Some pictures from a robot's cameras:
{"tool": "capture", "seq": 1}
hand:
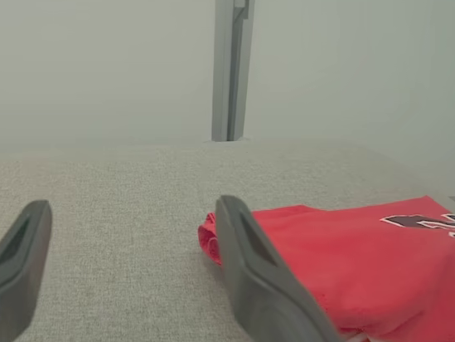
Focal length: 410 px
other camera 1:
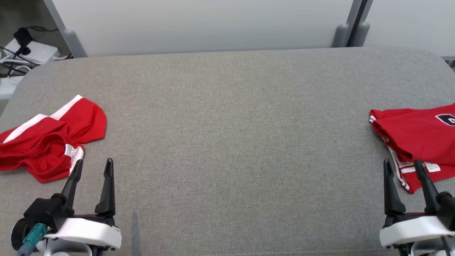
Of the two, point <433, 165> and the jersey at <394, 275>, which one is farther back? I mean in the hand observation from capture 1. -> Point <433, 165>.
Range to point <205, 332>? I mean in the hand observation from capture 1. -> Approximately 25.3 cm.
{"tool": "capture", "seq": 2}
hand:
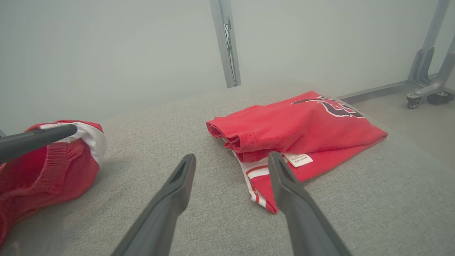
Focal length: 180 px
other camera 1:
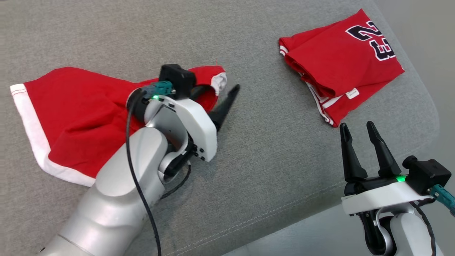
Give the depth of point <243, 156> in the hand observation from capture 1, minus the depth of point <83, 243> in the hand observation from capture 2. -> 31.9 cm.
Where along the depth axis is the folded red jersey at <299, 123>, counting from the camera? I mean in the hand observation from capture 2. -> Approximately 20.3 cm.
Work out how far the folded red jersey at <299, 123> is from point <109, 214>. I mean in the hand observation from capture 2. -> Approximately 24.1 cm.
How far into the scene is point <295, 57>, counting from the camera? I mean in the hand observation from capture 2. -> Approximately 82.0 cm.
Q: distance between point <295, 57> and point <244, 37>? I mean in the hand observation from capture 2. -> Approximately 25.4 cm.
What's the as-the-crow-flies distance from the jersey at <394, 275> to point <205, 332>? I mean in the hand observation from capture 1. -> Approximately 11.1 cm.
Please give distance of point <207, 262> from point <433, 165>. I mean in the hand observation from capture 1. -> Approximately 85.9 cm.
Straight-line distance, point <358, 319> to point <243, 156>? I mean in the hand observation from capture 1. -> Approximately 29.6 cm.
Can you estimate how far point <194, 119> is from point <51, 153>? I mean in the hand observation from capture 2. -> Approximately 21.1 cm.
